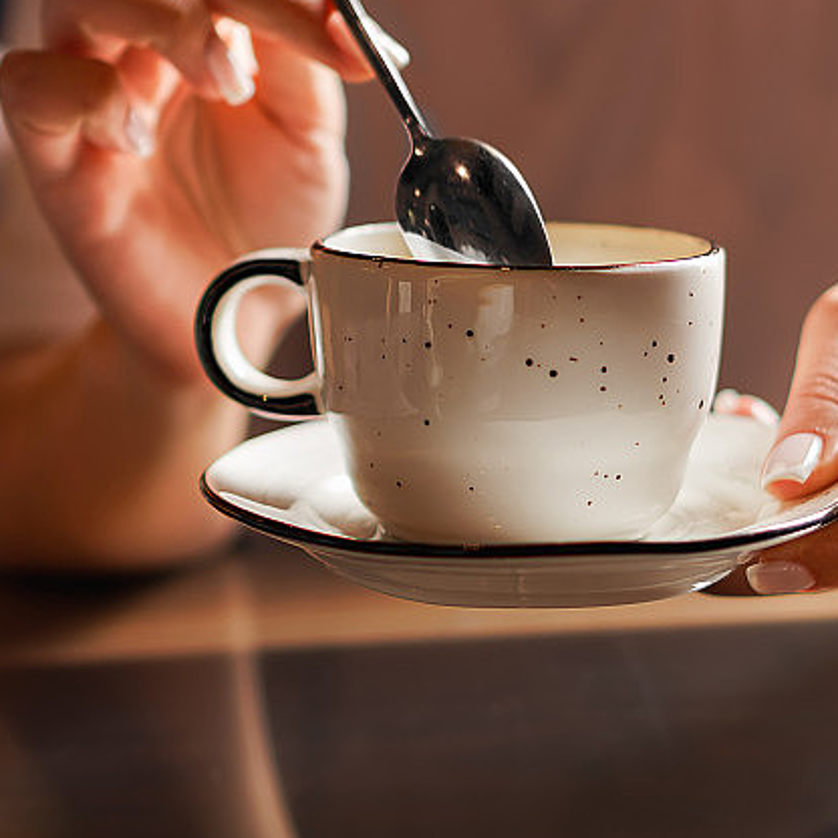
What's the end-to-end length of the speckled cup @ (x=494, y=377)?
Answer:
0.117 m.
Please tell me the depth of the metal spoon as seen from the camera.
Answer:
0.536 m.
